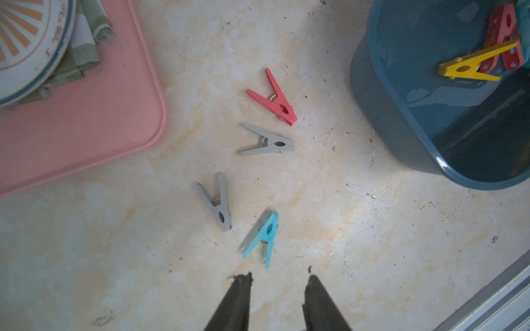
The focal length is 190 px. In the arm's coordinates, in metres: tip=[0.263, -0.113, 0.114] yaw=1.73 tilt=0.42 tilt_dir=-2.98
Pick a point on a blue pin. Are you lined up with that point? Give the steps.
Blue pin: at (262, 238)
Spot straight below the gripper: (271, 222)
Gap right in the image ~ -0.010 m
Gap up in the image ~ -0.016 m
Image right, in the arm's axes = (cos(yaw), sin(yaw)) = (cos(1.73), sin(1.73)) = (-0.159, 0.987)
Image up, in the arm's axes = (-sin(yaw), cos(yaw)) = (-0.987, -0.159)
Move = gap right * image right + gap up * image up = -0.010 * (-0.159, 0.987) + (-0.016) * (-0.987, -0.159) = (0.017, -0.007) m
New position = tip + move = (0.263, -0.113) + (0.017, -0.007) = (0.280, -0.120) m
Distance to move = sqrt(0.017**2 + (-0.007)**2) = 0.018 m
Lined up (within 0.02 m)? 0.018 < 0.02, so yes
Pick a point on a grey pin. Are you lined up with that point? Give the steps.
Grey pin: at (219, 203)
Spot straight below the gripper: (271, 222)
Gap right in the image ~ -0.054 m
Gap up in the image ~ 0.018 m
Image right, in the arm's axes = (cos(yaw), sin(yaw)) = (cos(1.73), sin(1.73)) = (-0.159, 0.987)
Image up, in the arm's axes = (-sin(yaw), cos(yaw)) = (-0.987, -0.159)
Move = gap right * image right + gap up * image up = -0.054 * (-0.159, 0.987) + 0.018 * (-0.987, -0.159) = (-0.009, -0.056) m
New position = tip + move = (0.263, -0.113) + (-0.009, -0.056) = (0.254, -0.169) m
Distance to move = sqrt((-0.009)**2 + (-0.056)**2) = 0.057 m
Lined up (within 0.02 m)? 0.057 >= 0.02, so no
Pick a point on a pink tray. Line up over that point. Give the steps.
Pink tray: at (86, 114)
Spot straight below the gripper: (271, 222)
Gap right in the image ~ -0.188 m
Gap up in the image ~ 0.104 m
Image right, in the arm's axes = (cos(yaw), sin(yaw)) = (cos(1.73), sin(1.73)) = (-0.159, 0.987)
Image up, in the arm's axes = (-sin(yaw), cos(yaw)) = (-0.987, -0.159)
Move = gap right * image right + gap up * image up = -0.188 * (-0.159, 0.987) + 0.104 * (-0.987, -0.159) = (-0.073, -0.202) m
New position = tip + move = (0.263, -0.113) + (-0.073, -0.202) = (0.190, -0.315) m
Distance to move = sqrt((-0.073)**2 + (-0.202)**2) = 0.215 m
Already lined up (within 0.02 m)? 0.215 >= 0.02, so no
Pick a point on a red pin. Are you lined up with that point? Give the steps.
Red pin: at (273, 96)
Spot straight below the gripper: (271, 222)
Gap right in the image ~ 0.003 m
Gap up in the image ~ 0.119 m
Image right, in the arm's axes = (cos(yaw), sin(yaw)) = (cos(1.73), sin(1.73)) = (-0.159, 0.987)
Image up, in the arm's axes = (-sin(yaw), cos(yaw)) = (-0.987, -0.159)
Move = gap right * image right + gap up * image up = 0.003 * (-0.159, 0.987) + 0.119 * (-0.987, -0.159) = (-0.118, -0.016) m
New position = tip + move = (0.263, -0.113) + (-0.118, -0.016) = (0.145, -0.129) m
Distance to move = sqrt((-0.118)**2 + (-0.016)**2) = 0.119 m
Lined up (within 0.02 m)? 0.119 >= 0.02, so no
